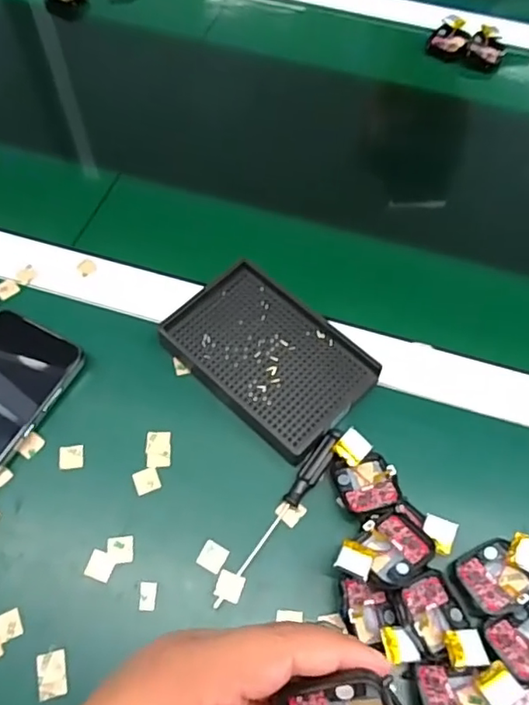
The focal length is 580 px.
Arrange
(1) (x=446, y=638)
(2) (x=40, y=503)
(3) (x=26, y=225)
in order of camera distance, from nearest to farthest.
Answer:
(1) (x=446, y=638), (2) (x=40, y=503), (3) (x=26, y=225)

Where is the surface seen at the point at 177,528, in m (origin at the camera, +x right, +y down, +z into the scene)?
(-0.055, 0.112, 0.367)

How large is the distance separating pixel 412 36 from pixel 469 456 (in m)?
0.460

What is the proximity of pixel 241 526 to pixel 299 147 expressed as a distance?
0.869 metres

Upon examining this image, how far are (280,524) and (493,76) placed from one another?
52.0 cm

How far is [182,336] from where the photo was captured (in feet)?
1.356

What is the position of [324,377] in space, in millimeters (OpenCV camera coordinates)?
(42, 17, 404)

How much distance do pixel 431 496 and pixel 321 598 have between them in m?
0.101

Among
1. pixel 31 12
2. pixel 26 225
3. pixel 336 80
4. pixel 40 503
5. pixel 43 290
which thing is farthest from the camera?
pixel 336 80

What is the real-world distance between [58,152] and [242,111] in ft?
1.071

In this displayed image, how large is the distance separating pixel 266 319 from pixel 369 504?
0.150 m

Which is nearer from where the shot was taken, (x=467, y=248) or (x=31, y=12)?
(x=31, y=12)

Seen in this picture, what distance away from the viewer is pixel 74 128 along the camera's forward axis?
0.940 metres

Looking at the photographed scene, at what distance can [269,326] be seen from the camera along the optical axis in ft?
1.382

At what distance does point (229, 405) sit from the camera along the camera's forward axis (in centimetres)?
40.6

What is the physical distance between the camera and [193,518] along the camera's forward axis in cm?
37.0

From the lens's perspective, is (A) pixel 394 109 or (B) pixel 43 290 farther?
(A) pixel 394 109

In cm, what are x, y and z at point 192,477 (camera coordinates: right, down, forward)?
(-4.8, 8.3, 38.3)

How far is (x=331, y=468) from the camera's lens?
1.241 feet

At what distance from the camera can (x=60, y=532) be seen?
363mm

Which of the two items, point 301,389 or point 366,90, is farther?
point 366,90

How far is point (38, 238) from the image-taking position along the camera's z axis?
486 mm

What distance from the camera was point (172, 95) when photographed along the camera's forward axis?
982 millimetres
